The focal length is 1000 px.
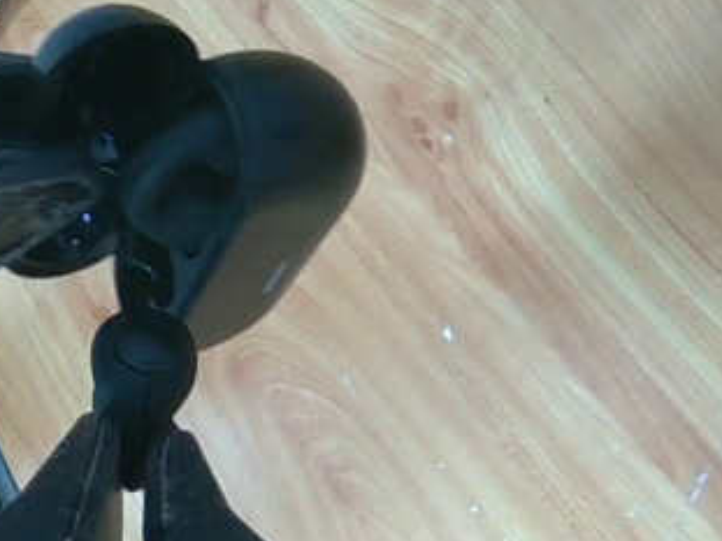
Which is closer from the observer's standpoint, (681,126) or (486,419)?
(681,126)

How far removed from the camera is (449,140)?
0.271m

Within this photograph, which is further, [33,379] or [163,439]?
[33,379]

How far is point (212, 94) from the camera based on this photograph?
0.432 ft

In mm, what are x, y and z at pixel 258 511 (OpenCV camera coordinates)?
(-35, 81, 331)

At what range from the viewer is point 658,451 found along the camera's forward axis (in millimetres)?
240

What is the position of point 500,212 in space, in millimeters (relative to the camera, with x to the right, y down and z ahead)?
(33, -14, 262)

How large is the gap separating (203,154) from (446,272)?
0.485 ft

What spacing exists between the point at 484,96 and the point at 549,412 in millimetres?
81

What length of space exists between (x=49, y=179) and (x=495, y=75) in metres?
0.150

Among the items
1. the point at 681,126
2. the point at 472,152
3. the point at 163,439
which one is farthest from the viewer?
the point at 472,152

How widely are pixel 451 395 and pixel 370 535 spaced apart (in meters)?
0.055

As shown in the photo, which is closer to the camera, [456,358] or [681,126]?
[681,126]

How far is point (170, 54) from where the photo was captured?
0.135m

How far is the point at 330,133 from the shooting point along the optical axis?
0.135 metres

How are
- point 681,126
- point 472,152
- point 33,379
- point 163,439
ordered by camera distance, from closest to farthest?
1. point 163,439
2. point 681,126
3. point 472,152
4. point 33,379

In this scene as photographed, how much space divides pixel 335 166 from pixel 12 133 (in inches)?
1.86

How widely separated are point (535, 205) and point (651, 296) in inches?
1.41

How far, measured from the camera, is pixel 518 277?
260 millimetres

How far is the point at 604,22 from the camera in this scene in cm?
24.1

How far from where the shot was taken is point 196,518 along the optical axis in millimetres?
98

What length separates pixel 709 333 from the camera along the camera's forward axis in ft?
0.755

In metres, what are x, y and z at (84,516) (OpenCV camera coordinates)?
(-0.028, 0.025, 0.097)
